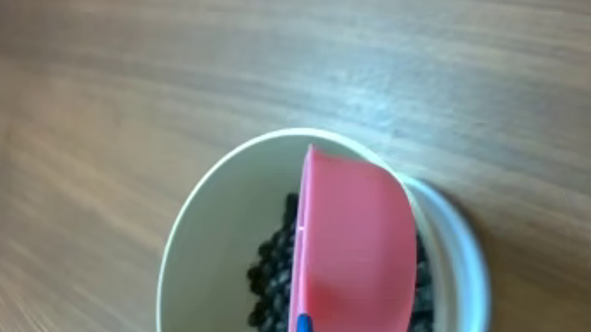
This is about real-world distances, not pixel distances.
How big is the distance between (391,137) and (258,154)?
0.327ft

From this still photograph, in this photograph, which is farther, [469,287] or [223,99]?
[223,99]

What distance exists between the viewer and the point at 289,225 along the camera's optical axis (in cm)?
32.8

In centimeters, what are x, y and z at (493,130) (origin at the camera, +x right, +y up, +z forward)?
(11.2, 2.0, 31.3)

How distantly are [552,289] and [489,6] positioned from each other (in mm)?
167

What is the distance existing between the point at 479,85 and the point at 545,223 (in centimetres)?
8.9

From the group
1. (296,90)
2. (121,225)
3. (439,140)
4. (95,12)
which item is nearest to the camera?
(439,140)

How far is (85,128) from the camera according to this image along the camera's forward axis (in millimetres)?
573

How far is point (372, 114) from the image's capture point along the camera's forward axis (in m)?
0.366

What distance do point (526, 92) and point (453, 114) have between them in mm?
43

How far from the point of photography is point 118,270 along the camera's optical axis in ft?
1.653

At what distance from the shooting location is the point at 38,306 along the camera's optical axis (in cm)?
57.5

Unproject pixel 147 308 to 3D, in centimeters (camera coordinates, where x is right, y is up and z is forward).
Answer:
(-12.3, -12.0, 47.1)

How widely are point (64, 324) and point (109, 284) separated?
7.9 cm

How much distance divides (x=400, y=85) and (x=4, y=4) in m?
0.588

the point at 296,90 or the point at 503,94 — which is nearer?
the point at 503,94

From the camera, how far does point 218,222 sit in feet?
1.057

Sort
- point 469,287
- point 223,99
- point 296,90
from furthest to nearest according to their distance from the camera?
1. point 223,99
2. point 296,90
3. point 469,287

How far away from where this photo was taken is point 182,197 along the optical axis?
0.466 meters

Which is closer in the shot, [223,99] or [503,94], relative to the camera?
[503,94]

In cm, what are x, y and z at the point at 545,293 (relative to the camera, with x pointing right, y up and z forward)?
(13.0, -6.6, 27.9)

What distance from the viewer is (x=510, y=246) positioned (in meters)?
0.295

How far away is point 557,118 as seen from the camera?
29.2 cm
